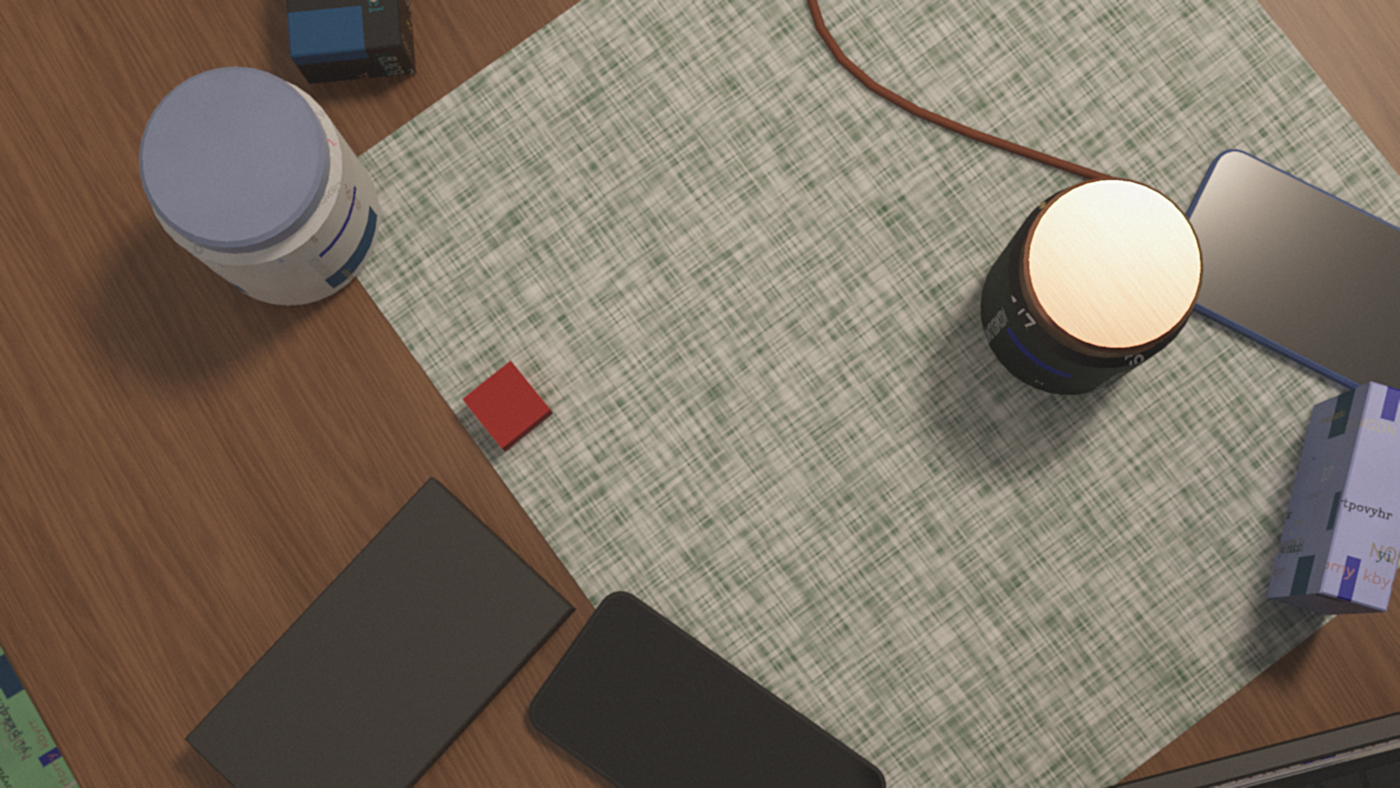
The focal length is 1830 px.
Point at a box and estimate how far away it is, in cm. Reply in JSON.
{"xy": [1344, 507], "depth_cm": 71.9}
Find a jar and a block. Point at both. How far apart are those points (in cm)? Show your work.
Jar: at (259, 185), depth ≈ 70.0 cm
Block: at (507, 406), depth ≈ 78.3 cm
Offset in the image plane ≈ 12.1 cm
Depth offset = 78.3 - 70.0 = 8.3 cm
Total distance = sqrt(offset in the image plane^2 + depth offset^2) = sqrt(12.1^2 + 8.3^2) = 14.7 cm
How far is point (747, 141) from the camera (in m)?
0.81
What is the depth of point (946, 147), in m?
0.81
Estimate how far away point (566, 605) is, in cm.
76.0
